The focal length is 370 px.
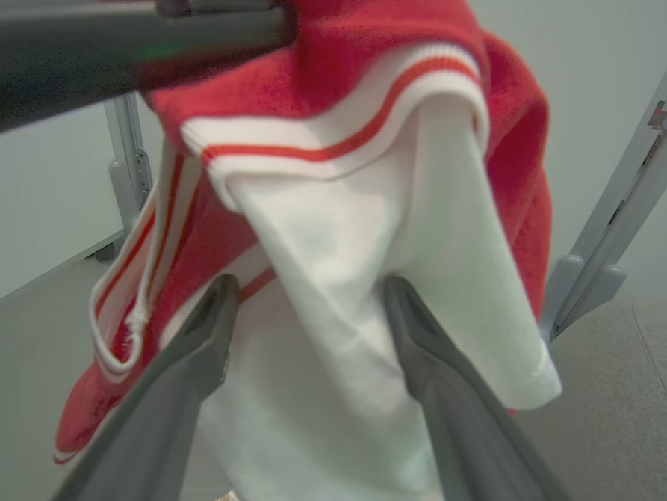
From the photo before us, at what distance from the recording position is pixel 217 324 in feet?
0.28

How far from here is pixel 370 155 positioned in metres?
0.09

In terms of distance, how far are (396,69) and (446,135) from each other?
0.058ft

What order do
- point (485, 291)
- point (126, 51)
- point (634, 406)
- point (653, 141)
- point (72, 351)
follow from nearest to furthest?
point (126, 51)
point (485, 291)
point (634, 406)
point (653, 141)
point (72, 351)

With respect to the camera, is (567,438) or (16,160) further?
(16,160)

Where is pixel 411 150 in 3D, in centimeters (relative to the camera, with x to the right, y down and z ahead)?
(1.8, -2.4, 9.0)

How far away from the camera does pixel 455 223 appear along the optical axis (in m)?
0.09

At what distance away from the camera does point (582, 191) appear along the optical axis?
624mm

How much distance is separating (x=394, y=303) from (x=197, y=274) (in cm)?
5.7

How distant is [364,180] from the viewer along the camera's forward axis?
92 millimetres

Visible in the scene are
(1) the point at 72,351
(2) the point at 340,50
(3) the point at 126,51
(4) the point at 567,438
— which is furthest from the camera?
(1) the point at 72,351

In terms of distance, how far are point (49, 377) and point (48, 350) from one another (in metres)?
0.07

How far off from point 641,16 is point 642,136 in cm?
16.1

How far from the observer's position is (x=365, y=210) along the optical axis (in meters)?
0.09

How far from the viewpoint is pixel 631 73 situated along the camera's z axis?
1.759ft

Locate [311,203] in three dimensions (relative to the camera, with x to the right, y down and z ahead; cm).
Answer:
(-0.5, -1.1, 8.7)

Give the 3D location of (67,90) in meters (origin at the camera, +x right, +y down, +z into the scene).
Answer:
(-0.046, -0.028, 0.058)

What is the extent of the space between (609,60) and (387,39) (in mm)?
629

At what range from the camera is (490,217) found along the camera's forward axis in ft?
0.30

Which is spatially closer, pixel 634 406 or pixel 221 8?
pixel 221 8

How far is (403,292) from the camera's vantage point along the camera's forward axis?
0.329ft

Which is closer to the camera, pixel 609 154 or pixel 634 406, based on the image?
pixel 634 406

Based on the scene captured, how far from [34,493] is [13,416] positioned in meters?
0.15
